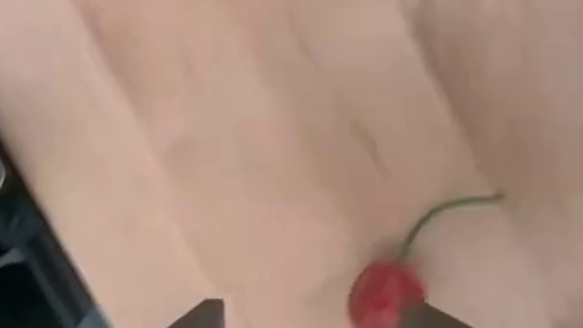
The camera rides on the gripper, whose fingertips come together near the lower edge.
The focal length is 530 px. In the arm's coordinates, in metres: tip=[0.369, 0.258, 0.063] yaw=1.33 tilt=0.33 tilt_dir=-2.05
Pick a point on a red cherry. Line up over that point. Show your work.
Red cherry: at (384, 296)
Going straight down, the gripper lands at: (369, 226)
Error right in the picture ~ 0.008 m
Error up in the picture ~ -0.017 m
Picture right, in the arm's axes = (cos(yaw), sin(yaw)) = (cos(1.33), sin(1.33)) = (0.238, 0.971)
Picture up, in the arm's axes = (-sin(yaw), cos(yaw)) = (-0.971, 0.238)
Move = error right * picture right + error up * picture up = 0.008 * (0.238, 0.971) + (-0.017) * (-0.971, 0.238) = (0.018, 0.004) m
Target = tip + move = (0.369, 0.258) + (0.018, 0.004) = (0.387, 0.262) m
Distance to move = sqrt(0.018**2 + 0.004**2) = 0.018 m
Lined up to begin with (within 0.02 m)? 0.018 < 0.02, so yes
